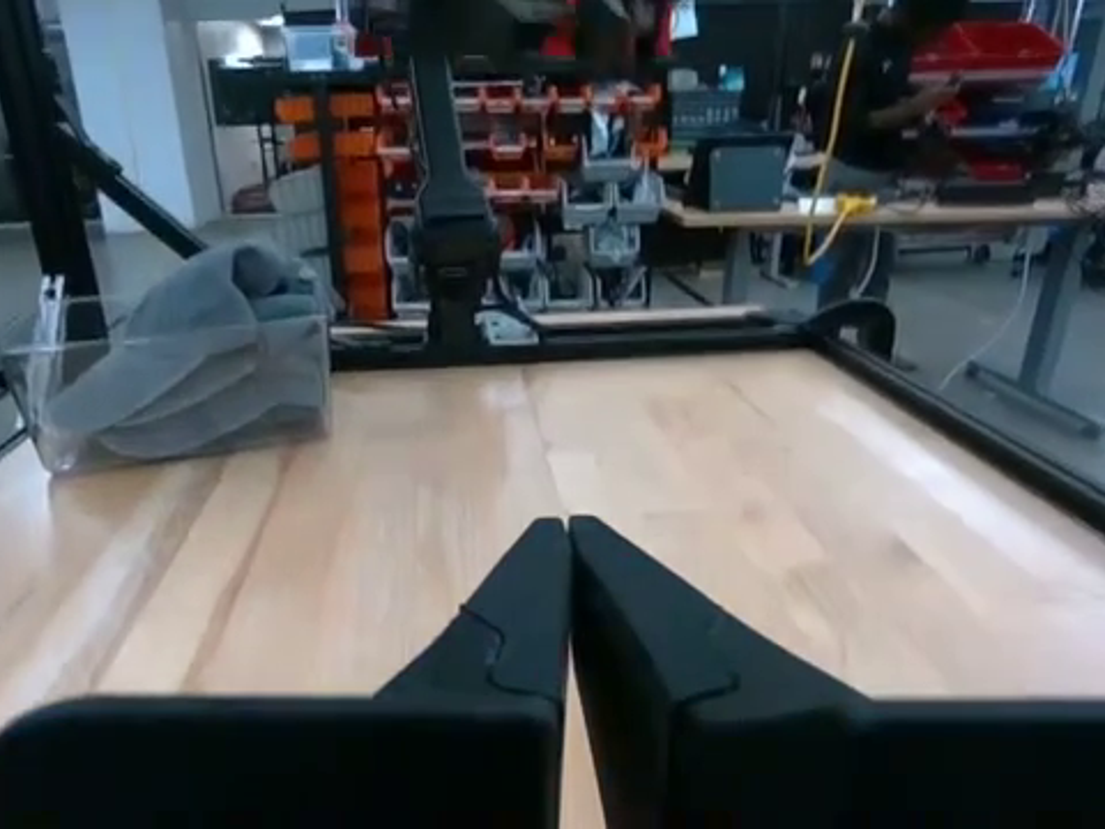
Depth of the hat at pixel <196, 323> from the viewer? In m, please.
About 0.527 m.
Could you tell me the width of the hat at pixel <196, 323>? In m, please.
roughly 0.130 m
